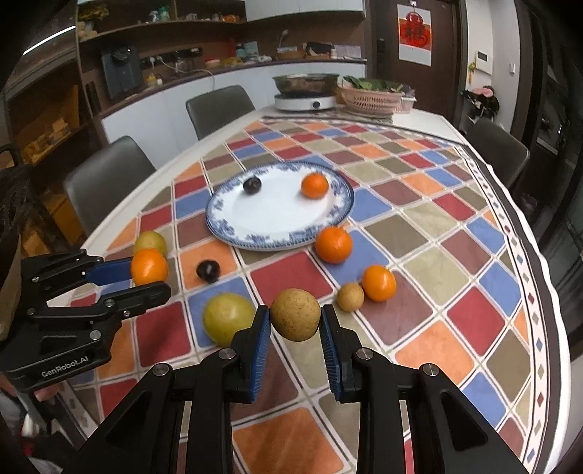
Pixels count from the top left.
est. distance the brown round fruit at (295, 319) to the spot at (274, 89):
225.0 cm
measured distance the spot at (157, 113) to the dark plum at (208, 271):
110.3 cm
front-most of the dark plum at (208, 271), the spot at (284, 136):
The dark plum at (208, 271)
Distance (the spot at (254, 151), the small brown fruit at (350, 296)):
42.2 cm
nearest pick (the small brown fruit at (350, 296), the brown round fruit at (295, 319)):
The brown round fruit
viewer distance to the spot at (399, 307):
19.9 cm
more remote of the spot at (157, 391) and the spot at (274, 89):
The spot at (274, 89)
